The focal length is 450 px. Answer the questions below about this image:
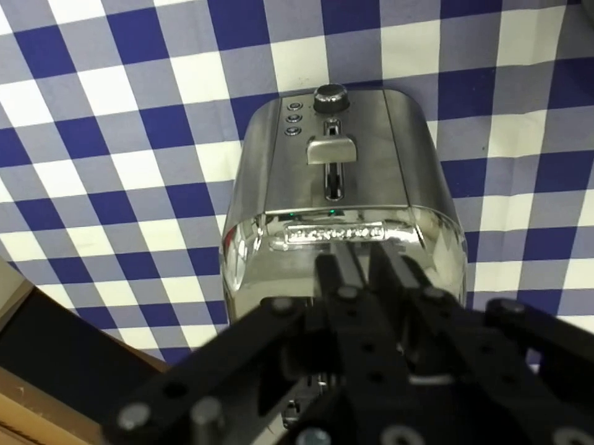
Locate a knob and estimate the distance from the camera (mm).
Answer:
(331, 102), 325 mm

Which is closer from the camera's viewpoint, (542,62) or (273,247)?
(273,247)

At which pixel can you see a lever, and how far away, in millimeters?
(331, 151), 255 millimeters

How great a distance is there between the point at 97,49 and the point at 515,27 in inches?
13.03

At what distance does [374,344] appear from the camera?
0.100m

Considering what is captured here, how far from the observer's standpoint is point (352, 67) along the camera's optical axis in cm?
36.8

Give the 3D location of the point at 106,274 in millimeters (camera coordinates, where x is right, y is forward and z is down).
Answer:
(-227, 530, 62)

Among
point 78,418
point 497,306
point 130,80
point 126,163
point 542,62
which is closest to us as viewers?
point 497,306

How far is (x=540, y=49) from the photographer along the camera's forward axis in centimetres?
34.9

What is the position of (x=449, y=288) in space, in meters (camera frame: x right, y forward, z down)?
(0.081, 0.247, 0.036)

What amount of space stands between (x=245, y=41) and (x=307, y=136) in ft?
0.367

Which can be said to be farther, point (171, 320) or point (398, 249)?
point (171, 320)

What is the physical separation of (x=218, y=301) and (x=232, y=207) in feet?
0.891

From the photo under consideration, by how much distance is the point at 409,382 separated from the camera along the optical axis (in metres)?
0.089

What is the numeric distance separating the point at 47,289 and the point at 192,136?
301mm

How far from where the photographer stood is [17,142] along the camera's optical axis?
0.435 m

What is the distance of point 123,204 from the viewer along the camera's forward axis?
1.539 feet

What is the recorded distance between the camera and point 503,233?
444 mm

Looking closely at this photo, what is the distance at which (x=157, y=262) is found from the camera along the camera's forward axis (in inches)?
20.19
